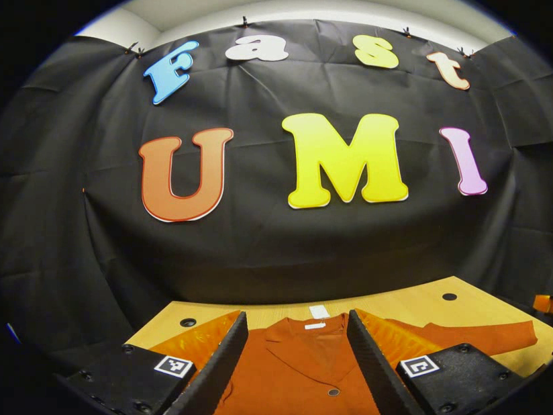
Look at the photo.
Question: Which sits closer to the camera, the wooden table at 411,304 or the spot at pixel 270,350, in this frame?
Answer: spot at pixel 270,350

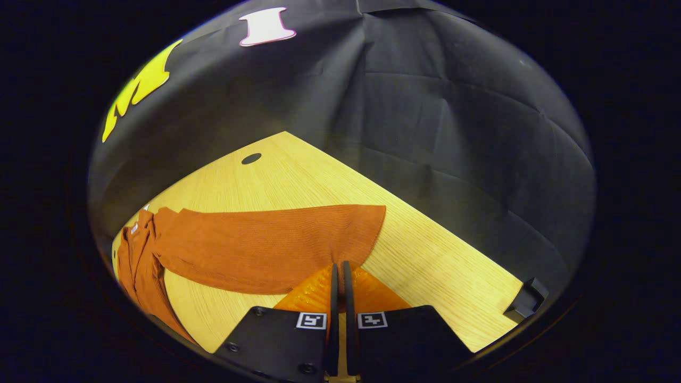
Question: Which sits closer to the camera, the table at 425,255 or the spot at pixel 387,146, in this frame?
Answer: table at 425,255

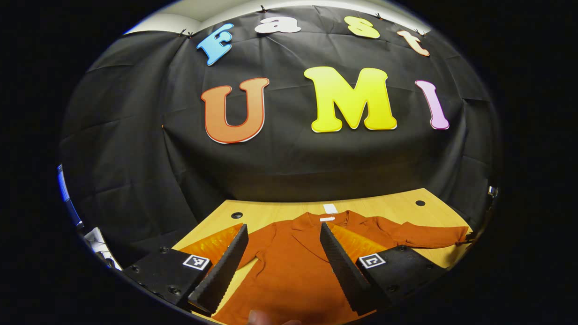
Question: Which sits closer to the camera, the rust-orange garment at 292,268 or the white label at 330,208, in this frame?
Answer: rust-orange garment

